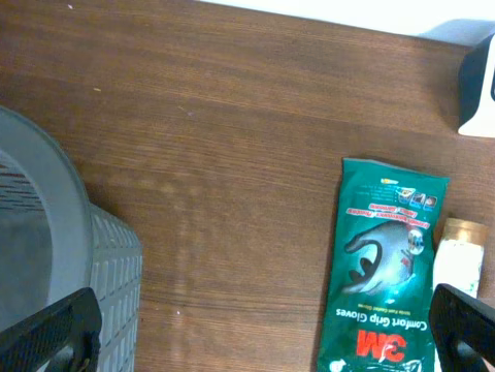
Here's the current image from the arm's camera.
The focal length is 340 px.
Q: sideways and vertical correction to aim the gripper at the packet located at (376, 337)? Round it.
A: right by 13 cm, down by 27 cm
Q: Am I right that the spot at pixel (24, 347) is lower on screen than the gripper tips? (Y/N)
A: Y
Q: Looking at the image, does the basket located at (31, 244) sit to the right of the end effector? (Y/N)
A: N
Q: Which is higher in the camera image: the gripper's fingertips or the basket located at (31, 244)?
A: the basket located at (31, 244)
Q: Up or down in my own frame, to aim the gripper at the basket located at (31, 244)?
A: down
